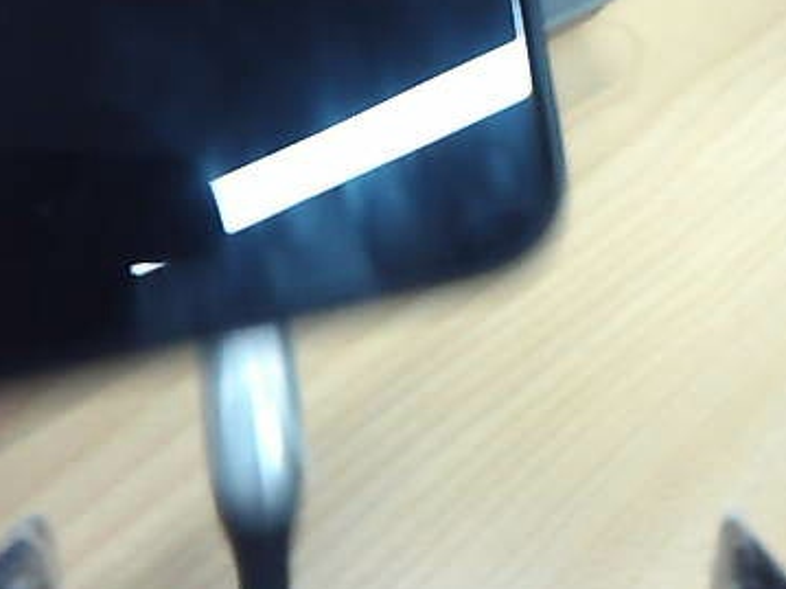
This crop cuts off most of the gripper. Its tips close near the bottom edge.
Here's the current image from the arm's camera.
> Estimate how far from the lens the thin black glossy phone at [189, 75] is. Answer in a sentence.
Seen from the camera, the thin black glossy phone at [189, 75] lies at a depth of 9.7 cm.
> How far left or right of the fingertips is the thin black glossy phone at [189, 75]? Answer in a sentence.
The left/right gap between the gripper fingers and the thin black glossy phone at [189, 75] measures 1.8 cm to the left.
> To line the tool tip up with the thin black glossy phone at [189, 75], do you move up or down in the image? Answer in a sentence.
In the wrist camera frame, the gripper points at the thin black glossy phone at [189, 75] by going up.
